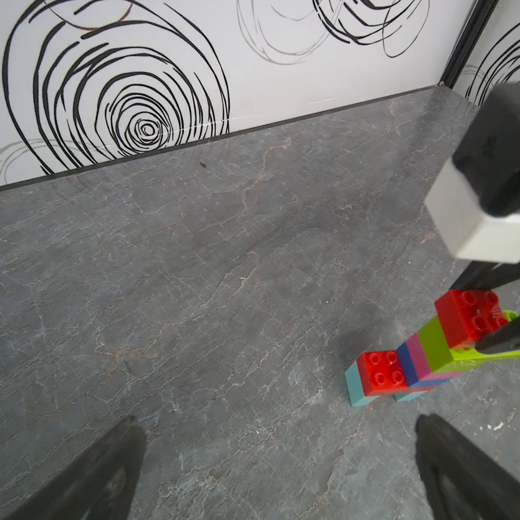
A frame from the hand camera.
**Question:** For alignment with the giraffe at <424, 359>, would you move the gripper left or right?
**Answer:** right

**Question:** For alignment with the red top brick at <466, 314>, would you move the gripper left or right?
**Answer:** right

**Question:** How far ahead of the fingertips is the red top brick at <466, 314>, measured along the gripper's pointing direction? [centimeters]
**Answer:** 8.7

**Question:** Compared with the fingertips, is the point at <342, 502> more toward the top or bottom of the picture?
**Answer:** bottom

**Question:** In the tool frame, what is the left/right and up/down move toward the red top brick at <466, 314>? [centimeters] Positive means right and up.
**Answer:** (11.8, -2.3)

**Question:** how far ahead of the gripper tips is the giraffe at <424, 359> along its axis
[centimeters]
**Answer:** 10.7

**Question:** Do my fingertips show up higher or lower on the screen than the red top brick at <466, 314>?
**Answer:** lower

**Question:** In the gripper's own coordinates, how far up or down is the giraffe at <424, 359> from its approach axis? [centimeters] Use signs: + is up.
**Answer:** -7.7

